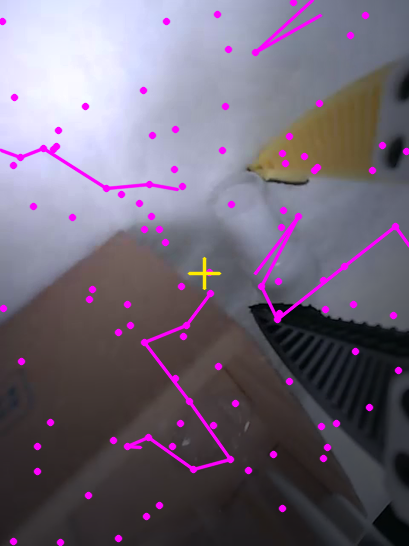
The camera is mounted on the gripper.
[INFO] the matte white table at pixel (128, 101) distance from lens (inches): 3.8
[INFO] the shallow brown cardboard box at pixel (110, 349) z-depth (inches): 2.9
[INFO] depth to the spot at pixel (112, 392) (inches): 2.6
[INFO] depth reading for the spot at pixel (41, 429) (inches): 2.7
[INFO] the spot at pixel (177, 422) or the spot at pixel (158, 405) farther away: spot at pixel (177, 422)
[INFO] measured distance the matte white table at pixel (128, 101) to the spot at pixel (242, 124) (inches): 1.4
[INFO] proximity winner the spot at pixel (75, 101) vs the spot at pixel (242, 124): spot at pixel (75, 101)
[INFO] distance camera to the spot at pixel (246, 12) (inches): 4.0
